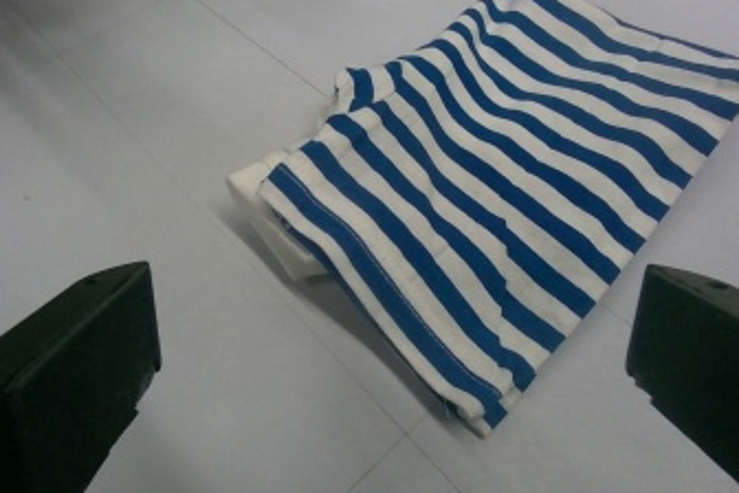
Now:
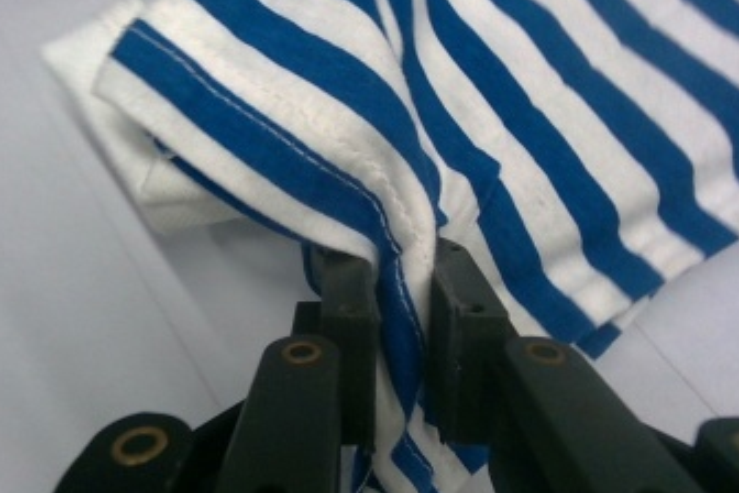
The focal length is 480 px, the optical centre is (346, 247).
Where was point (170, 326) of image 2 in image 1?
[316, 336]
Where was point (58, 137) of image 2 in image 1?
[224, 236]
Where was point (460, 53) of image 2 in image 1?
[465, 163]
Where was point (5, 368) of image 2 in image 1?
[211, 376]
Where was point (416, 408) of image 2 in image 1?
[481, 349]
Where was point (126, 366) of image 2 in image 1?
[292, 364]
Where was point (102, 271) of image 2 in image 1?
[266, 310]
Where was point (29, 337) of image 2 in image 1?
[225, 355]
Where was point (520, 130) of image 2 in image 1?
[506, 197]
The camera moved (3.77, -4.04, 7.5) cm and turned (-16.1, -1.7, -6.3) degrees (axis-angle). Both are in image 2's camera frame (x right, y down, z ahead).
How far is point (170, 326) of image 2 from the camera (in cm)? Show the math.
Same point in image 1: (316, 336)
Lens distortion: small
With the camera's turn undone = (316, 336) rotated by (16.1, 1.7, 6.3) degrees = (329, 197)
Disparity in x = 329 - 170 = 159 px
Pixels from centre = 329 - 346 = -17 px
Depth = (focal length · move right - pixels from centre · move ahead) / disparity = (480 · 3.77 - (-17) · 7.5) / 159 = (1809.6 - (-127.5)) / 159 = 1937.1 / 159 = 12.2 cm
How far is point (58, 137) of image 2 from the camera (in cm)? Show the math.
Same point in image 1: (224, 236)
Lens distortion: small
With the camera's turn undone = (224, 236) rotated by (16.1, 1.7, 6.3) degrees = (243, 84)
Disparity in x = 243 - 58 = 185 px
Pixels from centre = 243 - 346 = -103 px
Depth = (focal length · move right - pixels from centre · move ahead) / disparity = (480 · 3.77 - (-103) · 7.5) / 185 = (1809.6 - (-772.5)) / 185 = 2582.1 / 185 = 14.0 cm
